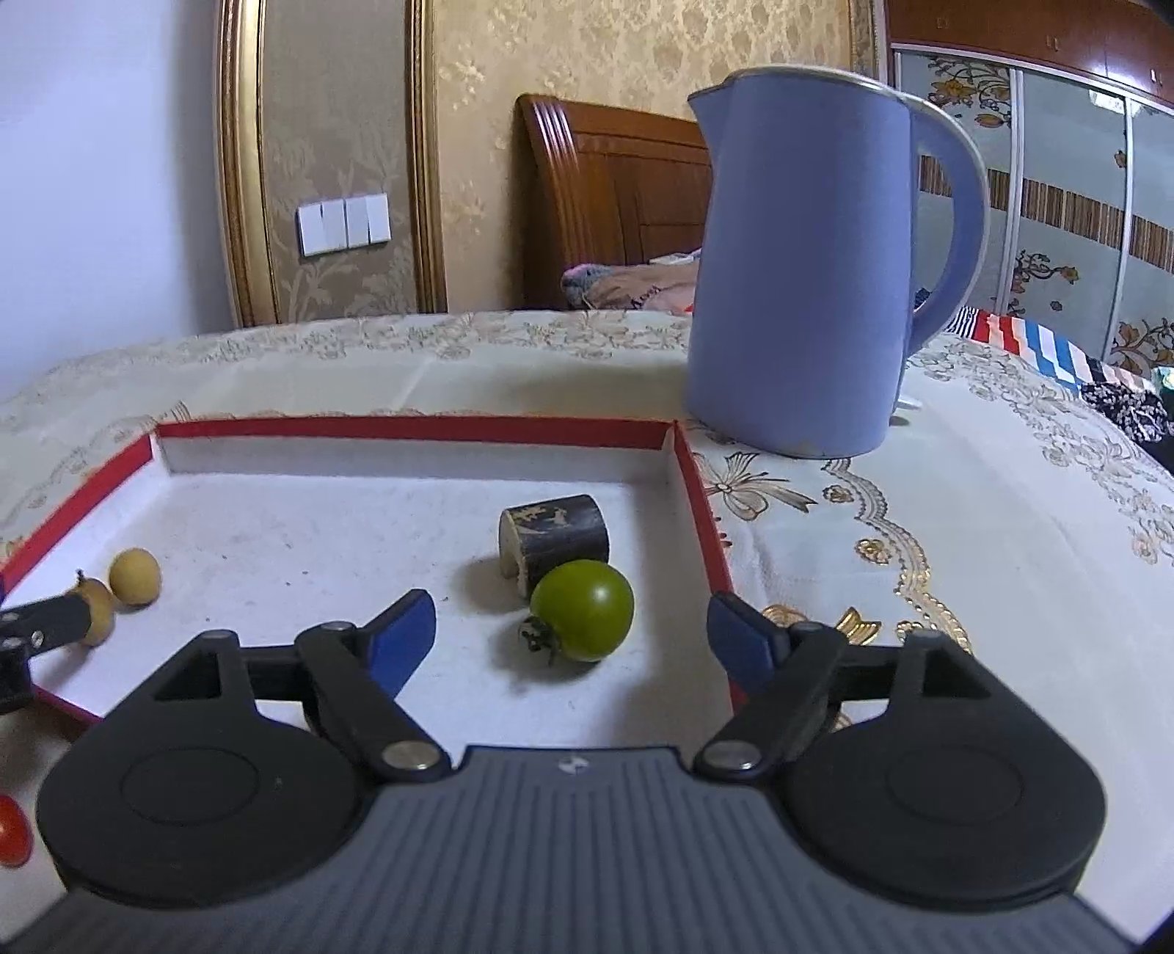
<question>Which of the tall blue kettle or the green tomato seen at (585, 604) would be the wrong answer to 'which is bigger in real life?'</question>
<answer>The green tomato.</answer>
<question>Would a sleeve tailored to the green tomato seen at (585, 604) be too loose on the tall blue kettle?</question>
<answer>No.</answer>
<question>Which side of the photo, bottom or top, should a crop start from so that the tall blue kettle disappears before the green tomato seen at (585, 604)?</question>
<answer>Top.</answer>
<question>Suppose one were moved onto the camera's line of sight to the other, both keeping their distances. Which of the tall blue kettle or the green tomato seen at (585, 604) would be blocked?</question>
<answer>The tall blue kettle.</answer>
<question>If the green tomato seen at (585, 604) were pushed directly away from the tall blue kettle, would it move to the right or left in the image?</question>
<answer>Left.</answer>
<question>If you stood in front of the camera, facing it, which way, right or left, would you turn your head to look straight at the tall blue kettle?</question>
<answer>Left.</answer>
